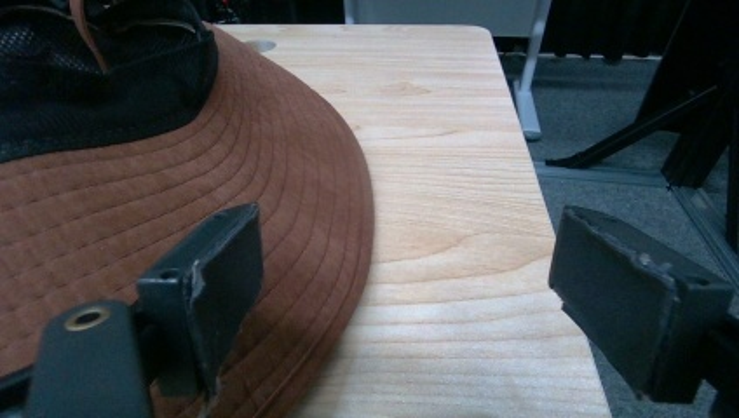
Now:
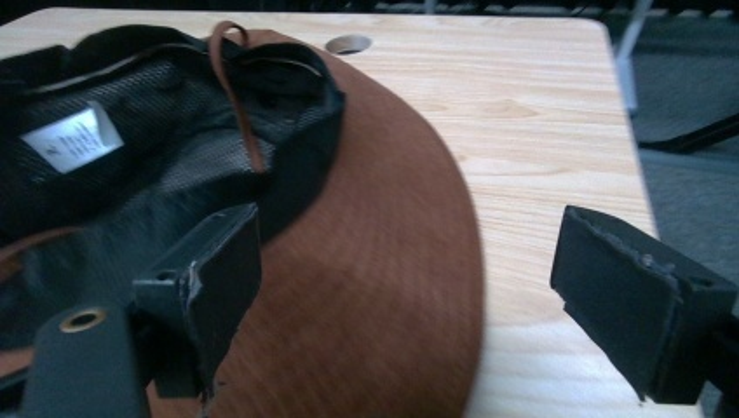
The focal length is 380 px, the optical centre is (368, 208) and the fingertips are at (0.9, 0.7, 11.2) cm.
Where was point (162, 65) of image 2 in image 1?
[19, 31]
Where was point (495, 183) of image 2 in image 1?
[389, 145]
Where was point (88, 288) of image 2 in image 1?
out of view
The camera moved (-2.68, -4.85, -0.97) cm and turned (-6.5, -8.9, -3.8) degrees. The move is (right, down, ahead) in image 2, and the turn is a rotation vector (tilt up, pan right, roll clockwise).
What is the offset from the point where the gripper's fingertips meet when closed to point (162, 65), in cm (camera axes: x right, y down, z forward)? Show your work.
In image 1: (19, 31)
Lens distortion: small
With the camera's turn undone = (19, 31) rotated by (6.5, 8.9, 3.8) degrees = (111, -20)
Disparity in y = -20 − 65 = -85 px
Pixels from centre = -20 − 208 = -228 px
Depth = (focal length × move down − pixels from centre × move ahead) ÷ disparity = (380 × (-4.85) − (-228) × (-0.97)) ÷ (-85) = (-1843 − 221.16) ÷ (-85) = -2064.16 ÷ (-85) = 24.3 cm
Right of the camera = (x − centre x) × depth ÷ focal length = (162 − 368) × 24.3 ÷ 380 = -13.2 cm
Down from the camera = (y − centre y) × depth ÷ focal length = (65 − 208) × 24.3 ÷ 380 = -9.1 cm
From the fingertips = (right, down, depth) − fingertips = (-13.2, -9.1, 24.3) − (0.9, 0.7, 11.2) = (-14.1, -9.8, 13.1) cm
Between the fingers? no
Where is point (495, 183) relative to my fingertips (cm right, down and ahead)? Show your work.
In image 1: (389, 145)
Lens distortion: small
With the camera's turn undone = (389, 145) rotated by (6.5, 8.9, 3.8) degrees = (456, 101)
Disparity in y = 101 − 183 = -82 px
Pixels from centre = 101 − 208 = -107 px
Depth = (focal length × move down − pixels from centre × move ahead) ÷ disparity = (380 × (-4.85) − (-107) × (-0.97)) ÷ (-82) = (-1843 − 103.79) ÷ (-82) = -1946.79 ÷ (-82) = 23.7 cm
Right of the camera = (x − centre x) × depth ÷ focal length = (495 − 368) × 23.7 ÷ 380 = 7.9 cm
Down from the camera = (y − centre y) × depth ÷ focal length = (183 − 208) × 23.7 ÷ 380 = -1.6 cm
From the fingertips = (right, down, depth) − fingertips = (7.9, -1.6, 23.7) − (0.9, 0.7, 11.2) = (7.0, -2.3, 12.5) cm
Between the fingers? no
